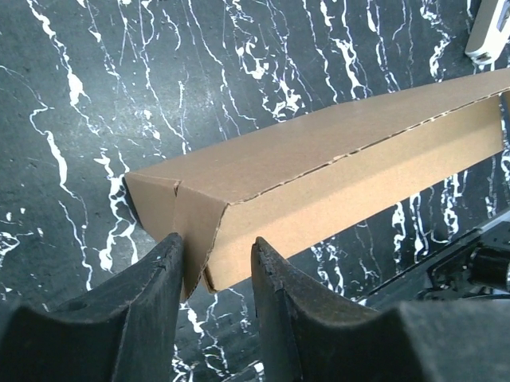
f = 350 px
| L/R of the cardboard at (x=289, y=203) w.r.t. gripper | right |
